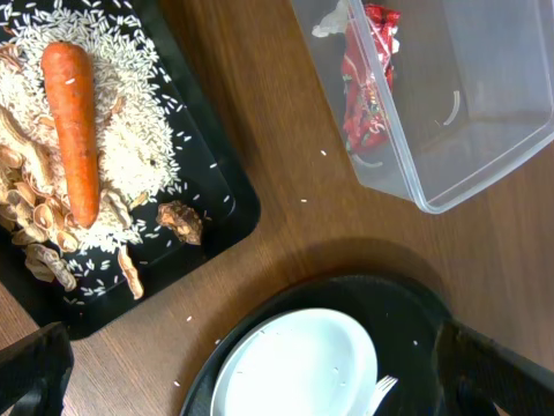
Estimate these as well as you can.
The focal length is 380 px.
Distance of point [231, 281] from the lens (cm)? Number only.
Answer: 35.1
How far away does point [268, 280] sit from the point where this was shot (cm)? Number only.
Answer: 36.6
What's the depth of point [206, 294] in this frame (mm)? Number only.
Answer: 344
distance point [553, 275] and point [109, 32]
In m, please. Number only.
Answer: 0.626
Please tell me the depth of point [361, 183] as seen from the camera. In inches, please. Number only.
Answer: 15.1
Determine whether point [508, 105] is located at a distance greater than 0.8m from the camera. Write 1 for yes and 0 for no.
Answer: 0
